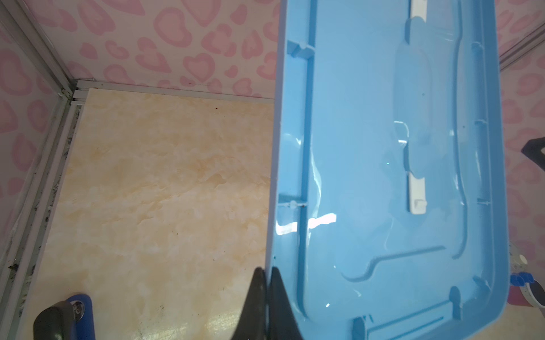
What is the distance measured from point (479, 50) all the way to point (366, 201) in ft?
0.61

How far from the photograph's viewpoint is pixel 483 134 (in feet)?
0.56

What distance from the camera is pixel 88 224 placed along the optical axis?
0.32 meters

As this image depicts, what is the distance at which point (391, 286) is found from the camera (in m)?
0.13

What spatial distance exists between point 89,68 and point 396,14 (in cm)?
58.2

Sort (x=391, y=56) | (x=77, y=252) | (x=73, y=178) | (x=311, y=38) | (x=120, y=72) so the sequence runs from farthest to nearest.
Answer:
(x=120, y=72), (x=73, y=178), (x=77, y=252), (x=391, y=56), (x=311, y=38)

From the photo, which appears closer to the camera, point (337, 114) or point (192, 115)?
point (337, 114)

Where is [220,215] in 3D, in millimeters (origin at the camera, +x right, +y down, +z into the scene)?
(-90, 88, 386)

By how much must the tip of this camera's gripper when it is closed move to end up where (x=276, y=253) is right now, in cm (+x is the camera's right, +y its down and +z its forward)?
(0.7, -1.0, 0.6)

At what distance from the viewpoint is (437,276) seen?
5.88 inches

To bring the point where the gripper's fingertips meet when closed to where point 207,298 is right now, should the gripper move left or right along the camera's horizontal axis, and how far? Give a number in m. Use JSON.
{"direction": "left", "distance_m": 0.098}

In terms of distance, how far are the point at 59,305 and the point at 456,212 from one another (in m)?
0.45

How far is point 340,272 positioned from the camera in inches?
4.65

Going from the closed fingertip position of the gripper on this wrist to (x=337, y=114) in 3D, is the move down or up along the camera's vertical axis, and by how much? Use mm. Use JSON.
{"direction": "up", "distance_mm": 82}

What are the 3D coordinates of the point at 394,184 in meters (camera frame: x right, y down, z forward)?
(0.092, 0.010, 0.134)

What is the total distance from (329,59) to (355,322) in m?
0.16

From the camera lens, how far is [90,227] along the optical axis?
322 millimetres

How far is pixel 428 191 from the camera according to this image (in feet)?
0.48

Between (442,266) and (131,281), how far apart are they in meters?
0.40

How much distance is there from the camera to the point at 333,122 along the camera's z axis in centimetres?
11.6

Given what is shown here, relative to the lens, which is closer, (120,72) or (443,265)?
(443,265)

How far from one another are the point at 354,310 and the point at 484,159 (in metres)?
0.17

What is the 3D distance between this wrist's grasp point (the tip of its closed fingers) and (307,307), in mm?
39

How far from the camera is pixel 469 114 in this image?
16.9 centimetres

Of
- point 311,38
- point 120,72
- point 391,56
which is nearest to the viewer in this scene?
point 311,38

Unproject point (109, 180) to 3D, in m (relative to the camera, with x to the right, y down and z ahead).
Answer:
(-0.294, 0.019, 0.359)
